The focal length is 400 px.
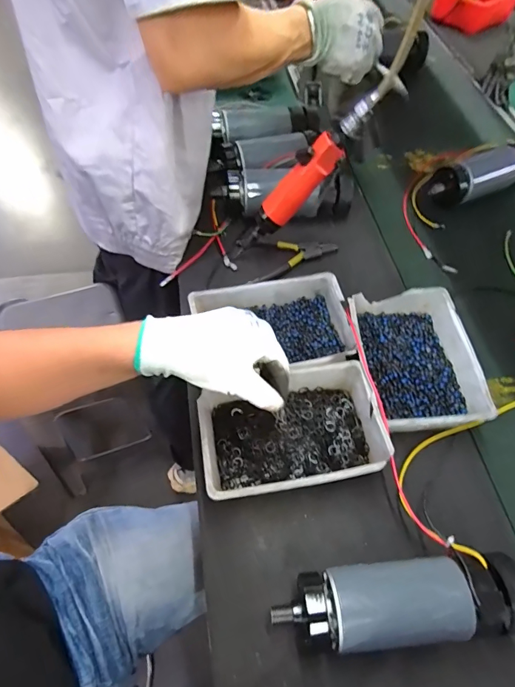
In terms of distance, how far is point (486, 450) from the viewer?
1.611ft

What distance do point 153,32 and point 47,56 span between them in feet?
0.550

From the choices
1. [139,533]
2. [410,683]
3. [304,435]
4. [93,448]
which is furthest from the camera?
[93,448]

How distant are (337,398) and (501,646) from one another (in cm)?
29.8

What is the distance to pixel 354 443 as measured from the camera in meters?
0.472

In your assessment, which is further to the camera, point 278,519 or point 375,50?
point 375,50

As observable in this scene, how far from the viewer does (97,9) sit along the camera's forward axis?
51.1 centimetres

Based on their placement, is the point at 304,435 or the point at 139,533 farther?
the point at 139,533

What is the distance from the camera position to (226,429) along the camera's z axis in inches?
18.69

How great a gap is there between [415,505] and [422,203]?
600 mm

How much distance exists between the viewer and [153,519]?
1.893 ft

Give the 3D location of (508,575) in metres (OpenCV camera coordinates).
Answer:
(0.230, 0.214, 0.337)

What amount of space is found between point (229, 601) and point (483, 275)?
60.2 centimetres

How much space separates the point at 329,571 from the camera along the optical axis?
13.81 inches

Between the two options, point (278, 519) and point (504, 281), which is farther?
point (504, 281)

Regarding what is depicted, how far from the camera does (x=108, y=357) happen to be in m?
0.358

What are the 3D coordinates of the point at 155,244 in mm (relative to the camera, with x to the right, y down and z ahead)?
(-155, -142, 645)

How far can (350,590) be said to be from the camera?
334 mm

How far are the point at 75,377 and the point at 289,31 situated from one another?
474 mm

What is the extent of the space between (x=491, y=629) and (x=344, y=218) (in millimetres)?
638

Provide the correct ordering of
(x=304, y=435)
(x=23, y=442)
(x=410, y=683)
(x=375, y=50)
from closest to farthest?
1. (x=410, y=683)
2. (x=304, y=435)
3. (x=375, y=50)
4. (x=23, y=442)

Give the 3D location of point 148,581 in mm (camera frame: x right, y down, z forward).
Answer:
(-148, 322, 496)

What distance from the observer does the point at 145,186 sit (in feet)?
1.914
